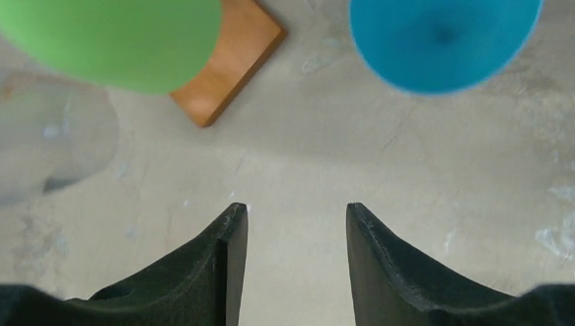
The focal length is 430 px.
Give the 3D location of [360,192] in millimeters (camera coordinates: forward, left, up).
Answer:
(381, -65, -26)

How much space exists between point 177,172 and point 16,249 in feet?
0.89

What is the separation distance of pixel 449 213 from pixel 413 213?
29 millimetres

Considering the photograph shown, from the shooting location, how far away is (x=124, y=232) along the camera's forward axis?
18.95 inches

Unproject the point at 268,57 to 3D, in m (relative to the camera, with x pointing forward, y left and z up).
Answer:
(0.392, 0.017, 0.096)

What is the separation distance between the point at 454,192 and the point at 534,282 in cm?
9.7

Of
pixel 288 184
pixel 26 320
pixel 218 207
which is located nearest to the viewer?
pixel 26 320

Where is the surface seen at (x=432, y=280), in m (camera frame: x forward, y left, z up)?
(0.080, -0.028, -0.022)

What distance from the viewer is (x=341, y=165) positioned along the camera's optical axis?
0.38 meters

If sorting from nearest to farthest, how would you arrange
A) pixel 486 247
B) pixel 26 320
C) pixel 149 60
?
pixel 26 320, pixel 149 60, pixel 486 247

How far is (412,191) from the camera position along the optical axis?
0.36 meters

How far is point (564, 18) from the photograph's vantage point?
0.31 meters

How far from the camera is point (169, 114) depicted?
17.26 inches

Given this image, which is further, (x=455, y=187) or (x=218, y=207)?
(x=218, y=207)

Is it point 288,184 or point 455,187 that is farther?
point 288,184

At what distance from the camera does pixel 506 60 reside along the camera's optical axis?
0.18 metres

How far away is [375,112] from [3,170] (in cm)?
26.8

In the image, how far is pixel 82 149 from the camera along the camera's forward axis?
0.24 meters

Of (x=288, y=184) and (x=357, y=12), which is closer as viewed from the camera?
(x=357, y=12)

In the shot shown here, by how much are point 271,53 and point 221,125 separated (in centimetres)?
8.6

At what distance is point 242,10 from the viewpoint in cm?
37.5

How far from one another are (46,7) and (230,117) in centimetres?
26.3

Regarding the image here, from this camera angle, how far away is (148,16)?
0.18 metres
